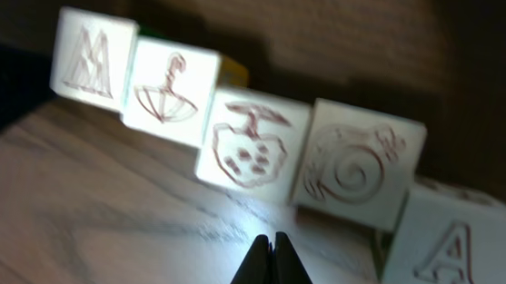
Would you mind estimating how wide the snail block at (366,142) is in m?
0.029 m
